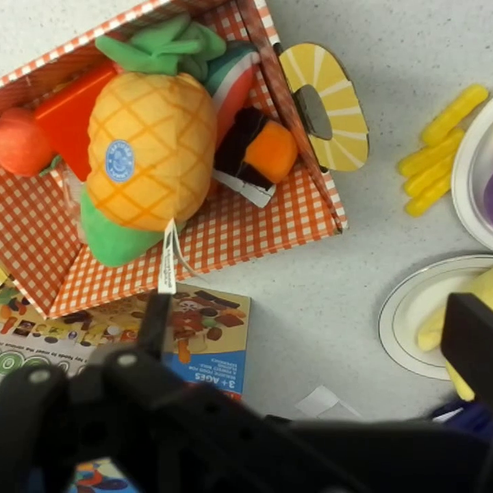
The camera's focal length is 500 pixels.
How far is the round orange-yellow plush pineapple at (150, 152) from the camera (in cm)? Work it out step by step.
True size ≈ 9.1 cm
Edges: (147, 229), (155, 75)
Size in pixels = sqrt((155 - 147)^2 + (229 - 75)^2) = 154 px
Distance from the camera = focal length * true size / size in pixels = 500 * 9.1 / 154 = 29.5 cm
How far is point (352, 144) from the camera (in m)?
0.28
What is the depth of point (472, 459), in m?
0.09
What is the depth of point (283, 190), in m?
0.39
